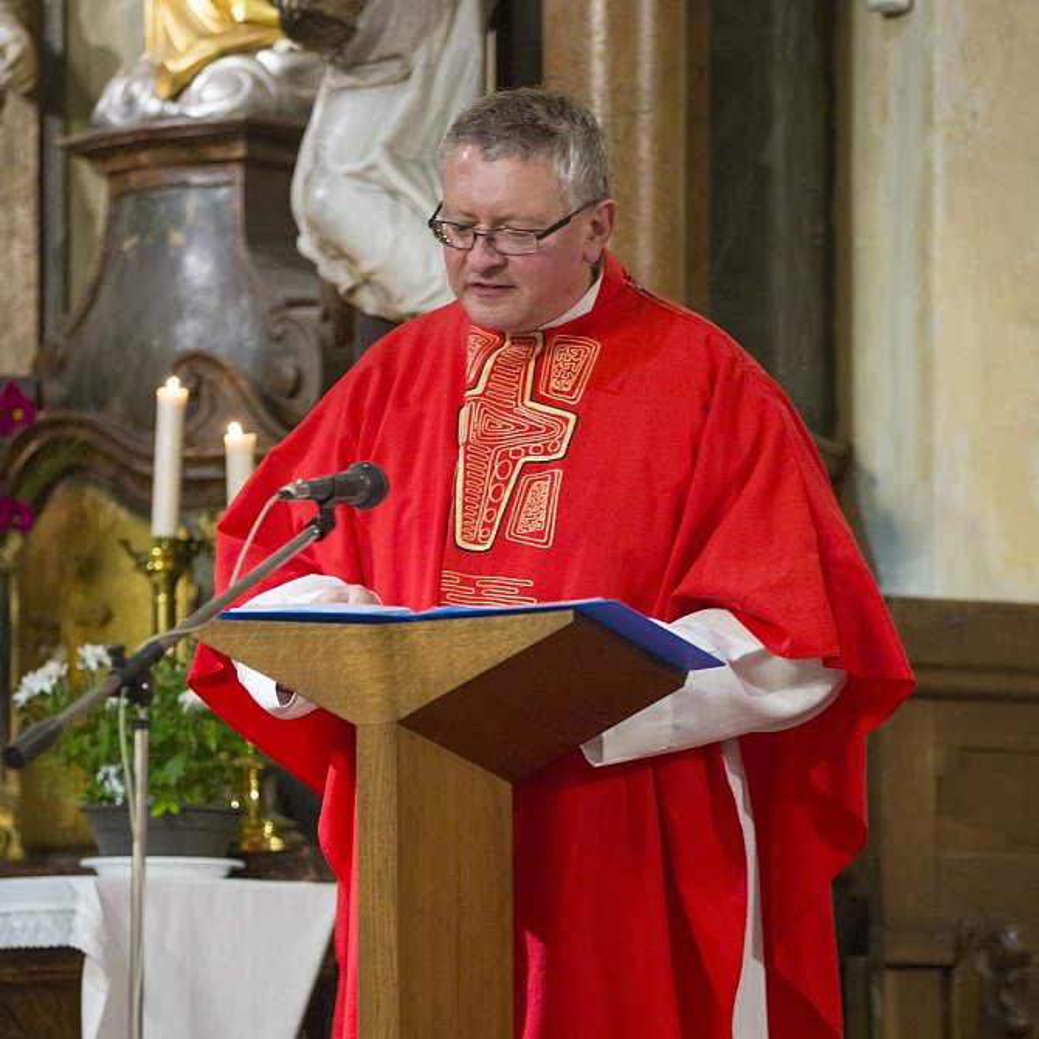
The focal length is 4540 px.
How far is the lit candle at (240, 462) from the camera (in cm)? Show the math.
Endpoints: (230, 422), (229, 504)
True size ≈ 17.1 cm
Apparent size = sqrt((230 - 229)^2 + (504 - 422)^2) = 82 px
Depth = focal length * true size / apparent size = 4540 * 17.1 / 82 = 946.8 cm
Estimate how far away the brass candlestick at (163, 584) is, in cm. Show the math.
Endpoints: (160, 537), (160, 632)
True size ≈ 20.2 cm
Apparent size = 632 - 537 = 95 px
Depth = focal length * true size / apparent size = 4540 * 20.2 / 95 = 965.3 cm
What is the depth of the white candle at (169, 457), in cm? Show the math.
Endpoints: (172, 376), (165, 538)
True size ≈ 33.6 cm
Apparent size = sqrt((172 - 165)^2 + (538 - 376)^2) = 162 px
Depth = focal length * true size / apparent size = 4540 * 33.6 / 162 = 941.6 cm
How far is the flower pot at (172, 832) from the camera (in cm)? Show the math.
Endpoints: (89, 828), (240, 829)
True size ≈ 29.8 cm
Apparent size = sqrt((240 - 89)^2 + (829 - 828)^2) = 151 px
Depth = focal length * true size / apparent size = 4540 * 29.8 / 151 = 896.0 cm
